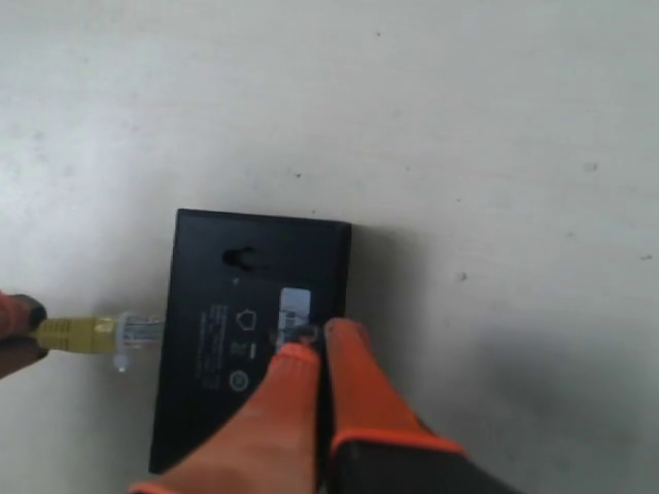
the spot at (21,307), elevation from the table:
2.7 cm
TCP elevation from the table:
4.8 cm
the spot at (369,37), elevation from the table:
0.0 cm
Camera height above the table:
16.6 cm
